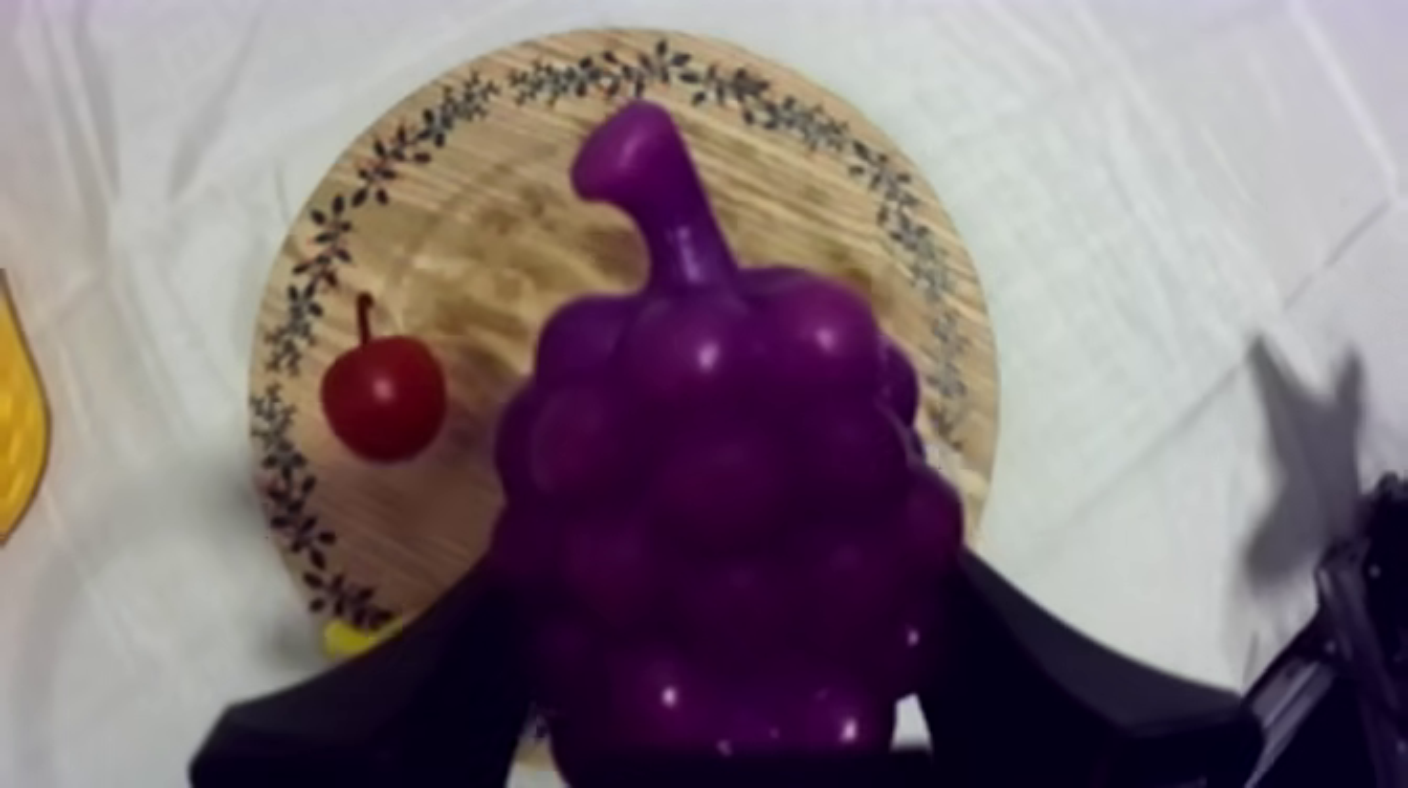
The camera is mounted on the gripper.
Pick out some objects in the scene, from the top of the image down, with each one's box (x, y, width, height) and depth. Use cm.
round wooden plate: [249, 31, 748, 598]; 33.4 cm
yellow object: [0, 270, 50, 275]; 27.3 cm
red toy cherry: [321, 293, 125, 168]; 28.4 cm
yellow object: [323, 618, 81, 42]; 28.9 cm

